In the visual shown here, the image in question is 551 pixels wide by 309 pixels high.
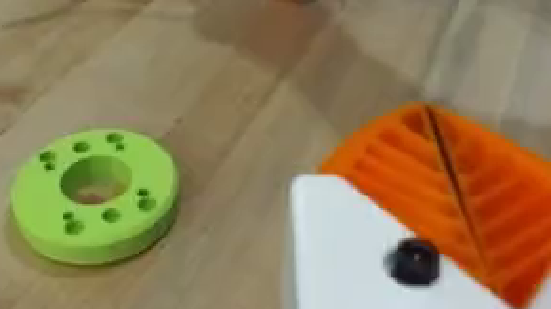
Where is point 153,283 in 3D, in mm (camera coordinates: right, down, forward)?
(-61, 64, 351)

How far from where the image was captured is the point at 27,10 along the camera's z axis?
1.755 feet

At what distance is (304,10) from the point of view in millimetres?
554

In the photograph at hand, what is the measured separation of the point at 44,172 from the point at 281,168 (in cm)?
13.5

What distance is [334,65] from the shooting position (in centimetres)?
49.9

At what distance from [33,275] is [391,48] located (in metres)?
0.304

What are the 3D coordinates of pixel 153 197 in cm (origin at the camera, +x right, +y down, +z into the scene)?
(-6.4, 2.2, 36.7)

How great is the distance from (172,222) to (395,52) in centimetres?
22.9

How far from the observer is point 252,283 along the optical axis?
0.354m

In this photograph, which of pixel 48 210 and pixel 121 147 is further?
pixel 121 147

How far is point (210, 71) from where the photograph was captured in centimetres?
48.7

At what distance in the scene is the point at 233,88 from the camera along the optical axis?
1.553 ft

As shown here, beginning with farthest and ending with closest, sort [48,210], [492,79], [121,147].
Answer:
[492,79] > [121,147] > [48,210]

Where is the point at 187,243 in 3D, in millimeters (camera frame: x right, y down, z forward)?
(-46, 46, 370)

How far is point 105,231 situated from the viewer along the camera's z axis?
34.8 centimetres

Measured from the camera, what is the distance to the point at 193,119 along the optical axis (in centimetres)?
44.7

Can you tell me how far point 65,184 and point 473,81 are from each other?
0.289 m

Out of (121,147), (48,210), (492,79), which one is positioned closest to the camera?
(48,210)

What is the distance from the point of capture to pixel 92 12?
1.769 ft

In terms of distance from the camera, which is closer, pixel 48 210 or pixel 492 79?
pixel 48 210

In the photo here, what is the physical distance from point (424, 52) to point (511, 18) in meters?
0.099

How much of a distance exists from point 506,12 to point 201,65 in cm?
26.2
